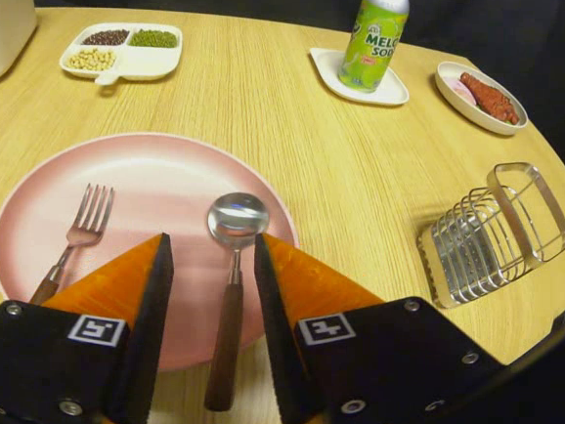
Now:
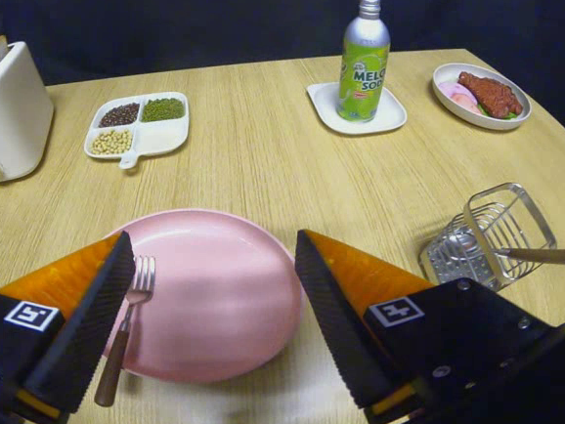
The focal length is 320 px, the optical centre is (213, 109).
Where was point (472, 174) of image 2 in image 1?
[469, 167]
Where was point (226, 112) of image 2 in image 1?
[221, 55]
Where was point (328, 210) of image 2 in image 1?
[323, 169]
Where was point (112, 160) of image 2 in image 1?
[88, 78]
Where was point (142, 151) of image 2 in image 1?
[123, 73]
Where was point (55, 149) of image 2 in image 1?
[27, 62]
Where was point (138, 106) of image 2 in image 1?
[128, 33]
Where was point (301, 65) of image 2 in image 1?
[304, 31]
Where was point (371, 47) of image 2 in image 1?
[391, 12]
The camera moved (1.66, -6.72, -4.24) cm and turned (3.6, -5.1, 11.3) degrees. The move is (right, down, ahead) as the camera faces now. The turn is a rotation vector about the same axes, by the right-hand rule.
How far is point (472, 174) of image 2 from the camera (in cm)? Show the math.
Match in image 1: (469, 167)
Lens distortion: too large to triangulate
Depth ≈ 30.1 cm
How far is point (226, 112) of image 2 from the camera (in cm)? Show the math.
Match in image 1: (221, 55)
Lens distortion: too large to triangulate
Depth ≈ 49.9 cm
